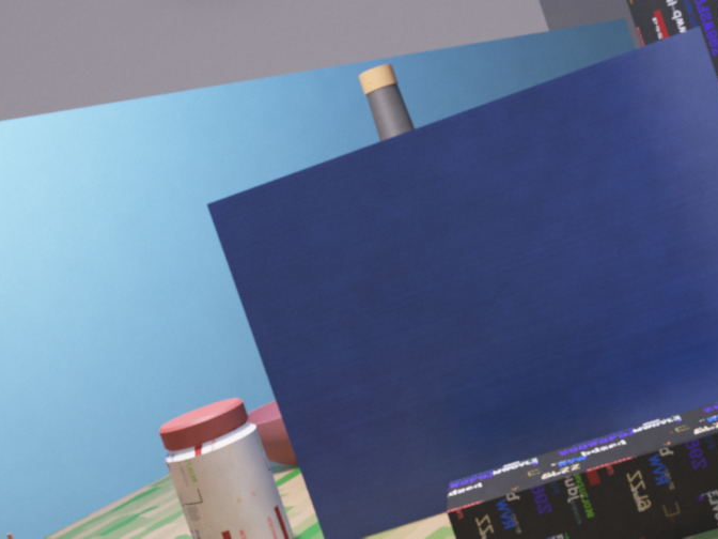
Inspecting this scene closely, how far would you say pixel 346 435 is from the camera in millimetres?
587

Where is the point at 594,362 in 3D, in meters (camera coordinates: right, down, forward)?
(0.136, 0.054, 0.574)

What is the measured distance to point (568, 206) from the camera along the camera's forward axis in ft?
1.869

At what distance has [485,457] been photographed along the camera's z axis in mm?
582

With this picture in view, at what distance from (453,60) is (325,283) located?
102.6cm

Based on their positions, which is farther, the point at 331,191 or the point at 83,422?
the point at 83,422

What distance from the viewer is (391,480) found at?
1.925 feet

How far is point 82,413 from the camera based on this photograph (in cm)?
97.6

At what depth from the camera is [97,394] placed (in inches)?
39.07

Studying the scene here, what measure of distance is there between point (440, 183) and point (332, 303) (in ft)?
0.311

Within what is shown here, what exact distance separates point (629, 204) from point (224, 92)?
2.393ft

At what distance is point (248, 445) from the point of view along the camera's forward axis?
603 millimetres

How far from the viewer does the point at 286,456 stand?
840 millimetres

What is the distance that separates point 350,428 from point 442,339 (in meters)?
0.077

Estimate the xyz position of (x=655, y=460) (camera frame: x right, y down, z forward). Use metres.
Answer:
(0.130, 0.084, 0.436)

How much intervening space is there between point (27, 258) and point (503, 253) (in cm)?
57.5

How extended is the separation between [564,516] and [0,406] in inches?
25.34

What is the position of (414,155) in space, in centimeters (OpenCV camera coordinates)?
(3.2, -6.6, 57.4)

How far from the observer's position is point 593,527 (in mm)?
442
